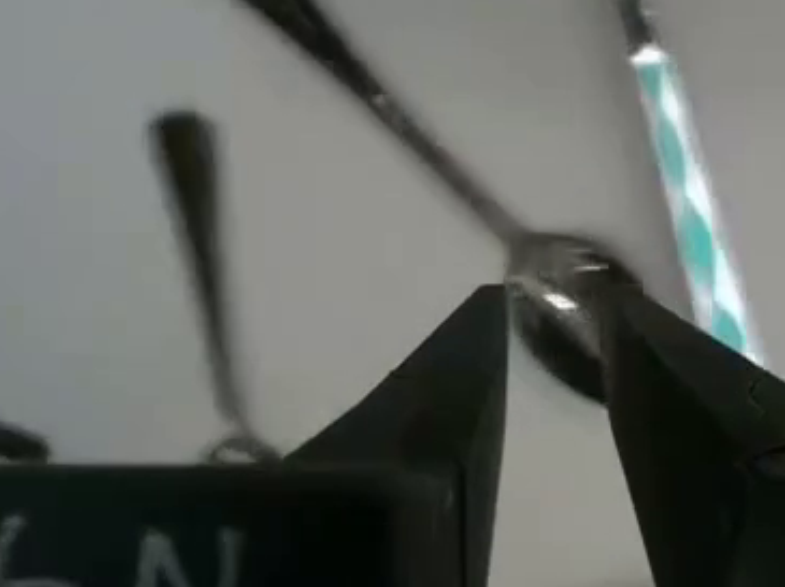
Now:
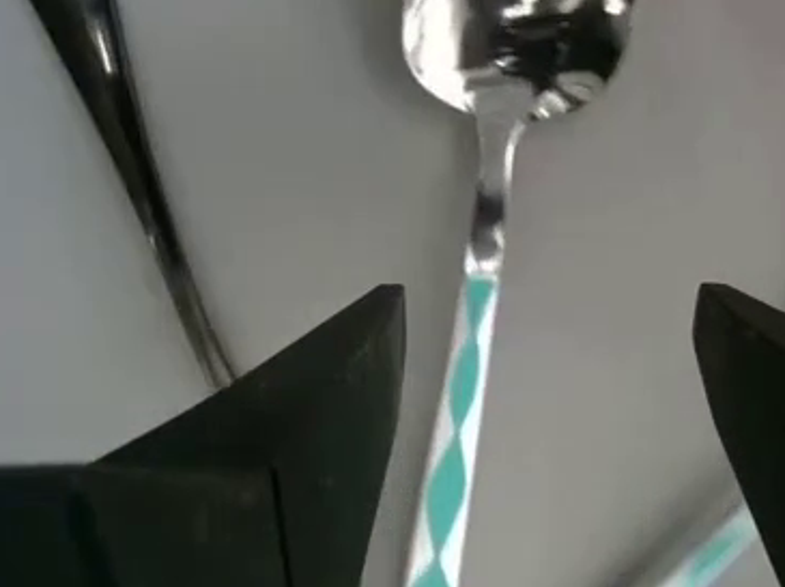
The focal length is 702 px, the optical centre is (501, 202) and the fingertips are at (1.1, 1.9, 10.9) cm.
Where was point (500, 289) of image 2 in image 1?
[672, 61]
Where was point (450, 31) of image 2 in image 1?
out of view
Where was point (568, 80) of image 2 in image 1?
out of view
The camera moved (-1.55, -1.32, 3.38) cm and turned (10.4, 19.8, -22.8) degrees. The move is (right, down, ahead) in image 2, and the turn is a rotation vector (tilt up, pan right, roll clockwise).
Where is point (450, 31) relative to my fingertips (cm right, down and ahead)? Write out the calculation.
In image 1: out of view, so can't triangulate
Depth ≈ 12.1 cm
Right of the camera = (x - centre x) * depth / focal length = (450 - 501) * 12.1 / 702 = -0.9 cm
Down from the camera = (y - centre y) * depth / focal length = (31 - 202) * 12.1 / 702 = -2.9 cm
From the fingertips = (right, down, depth) - fingertips = (-0.9, -2.9, 12.1) - (1.1, 1.9, 10.9) = (-2.0, -4.8, 1.2) cm
If I closed now, would that point be between the fingertips? no
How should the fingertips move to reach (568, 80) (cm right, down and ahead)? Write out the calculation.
In image 1: out of view, so can't triangulate
Depth ≈ 13.1 cm
Right of the camera = (x - centre x) * depth / focal length = (568 - 501) * 13.1 / 702 = 1.3 cm
Down from the camera = (y - centre y) * depth / focal length = (80 - 202) * 13.1 / 702 = -2.3 cm
From the fingertips = (right, down, depth) - fingertips = (1.3, -2.3, 13.1) - (1.1, 1.9, 10.9) = (0.2, -4.2, 2.2) cm
If I closed now, would that point be between the fingertips? no
